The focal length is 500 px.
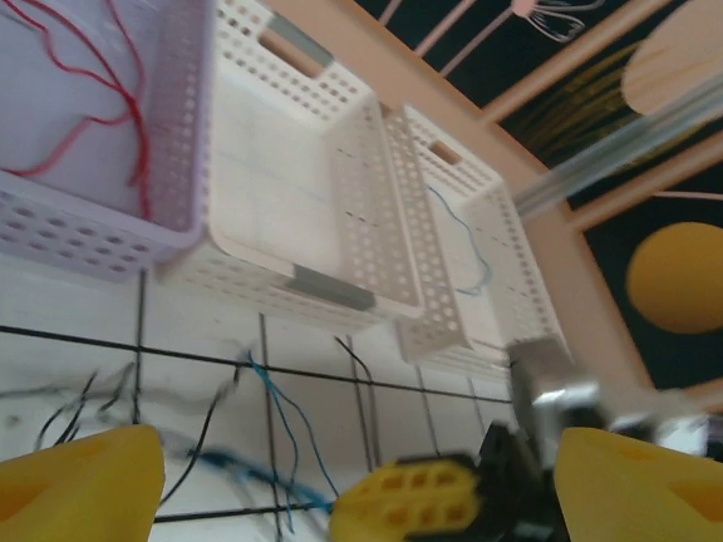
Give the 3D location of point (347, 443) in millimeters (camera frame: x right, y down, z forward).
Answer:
(-12, 141, 406)

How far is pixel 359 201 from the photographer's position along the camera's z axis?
51.9 cm

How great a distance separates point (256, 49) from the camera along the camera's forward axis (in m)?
0.49

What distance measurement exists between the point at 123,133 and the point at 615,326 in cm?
78.7

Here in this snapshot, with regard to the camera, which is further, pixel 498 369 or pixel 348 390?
pixel 498 369

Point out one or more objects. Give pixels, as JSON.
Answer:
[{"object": "blue strand", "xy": [266, 478]}]

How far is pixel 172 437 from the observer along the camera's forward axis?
303 millimetres

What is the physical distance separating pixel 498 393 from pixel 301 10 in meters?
0.52

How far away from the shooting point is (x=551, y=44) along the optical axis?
2.211 ft

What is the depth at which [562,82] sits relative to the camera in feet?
2.42

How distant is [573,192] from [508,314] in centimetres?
35.7

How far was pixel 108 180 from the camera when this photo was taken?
1.141 feet

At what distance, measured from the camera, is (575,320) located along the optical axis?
88.1 cm

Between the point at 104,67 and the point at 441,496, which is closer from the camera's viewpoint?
the point at 441,496

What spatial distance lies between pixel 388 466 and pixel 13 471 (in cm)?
18.5

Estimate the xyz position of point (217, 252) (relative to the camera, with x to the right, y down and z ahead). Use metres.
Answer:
(-0.090, -0.011, 0.308)

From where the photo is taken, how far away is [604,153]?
88.7 cm

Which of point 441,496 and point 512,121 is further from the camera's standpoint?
point 512,121
